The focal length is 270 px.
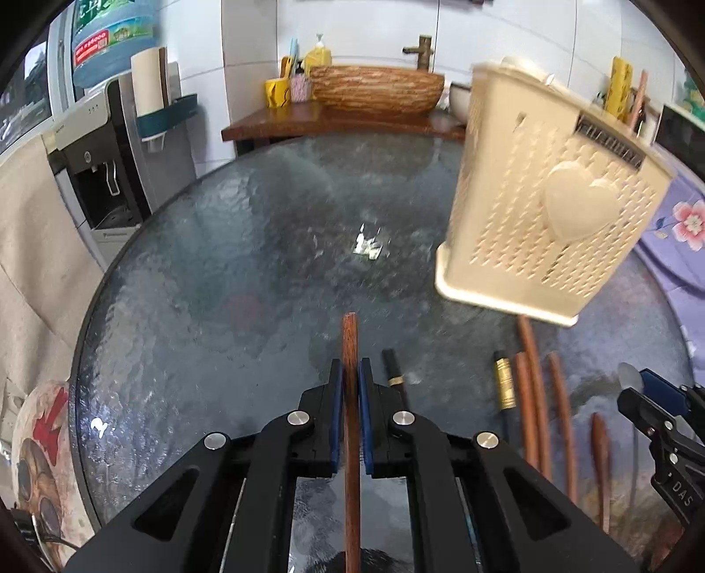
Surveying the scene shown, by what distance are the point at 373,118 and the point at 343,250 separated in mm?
522

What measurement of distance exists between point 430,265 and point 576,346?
145mm

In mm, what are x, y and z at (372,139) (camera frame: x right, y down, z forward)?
(37, -292, 442)

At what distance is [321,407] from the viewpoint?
0.081m

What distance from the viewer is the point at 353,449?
106 millimetres

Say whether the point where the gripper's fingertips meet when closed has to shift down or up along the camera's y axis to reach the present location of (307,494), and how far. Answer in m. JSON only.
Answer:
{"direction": "down", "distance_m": 0.062}

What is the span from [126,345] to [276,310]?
0.418 ft

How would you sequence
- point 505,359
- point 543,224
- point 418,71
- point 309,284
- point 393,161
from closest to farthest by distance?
point 543,224, point 505,359, point 309,284, point 393,161, point 418,71

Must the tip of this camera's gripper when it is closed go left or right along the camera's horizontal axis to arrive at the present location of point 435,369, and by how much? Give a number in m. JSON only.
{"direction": "right", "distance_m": 0.050}

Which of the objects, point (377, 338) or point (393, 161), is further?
point (393, 161)

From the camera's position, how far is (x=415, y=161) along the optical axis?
372 mm

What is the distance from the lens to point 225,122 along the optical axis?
58.7 cm

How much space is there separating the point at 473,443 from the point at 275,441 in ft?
0.176

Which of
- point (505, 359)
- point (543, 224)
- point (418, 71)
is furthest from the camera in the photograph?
point (418, 71)

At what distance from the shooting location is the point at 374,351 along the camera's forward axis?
0.161 meters

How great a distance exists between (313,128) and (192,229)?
45.4 centimetres

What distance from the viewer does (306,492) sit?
106 millimetres

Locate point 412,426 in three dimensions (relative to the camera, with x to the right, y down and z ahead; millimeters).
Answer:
(17, 37, 70)

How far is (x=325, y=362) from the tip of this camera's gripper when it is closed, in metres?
0.029

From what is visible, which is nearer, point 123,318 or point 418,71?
point 123,318

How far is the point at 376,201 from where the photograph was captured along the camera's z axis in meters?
0.278

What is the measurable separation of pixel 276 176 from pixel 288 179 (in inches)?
0.85

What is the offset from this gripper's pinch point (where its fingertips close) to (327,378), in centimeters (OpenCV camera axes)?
(-1.4, 1.2, 1.8)

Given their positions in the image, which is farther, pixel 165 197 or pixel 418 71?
pixel 165 197

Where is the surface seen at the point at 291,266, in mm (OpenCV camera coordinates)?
(-47, -24, 208)

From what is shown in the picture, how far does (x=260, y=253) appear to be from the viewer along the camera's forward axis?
0.218 m

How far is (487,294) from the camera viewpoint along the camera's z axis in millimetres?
178
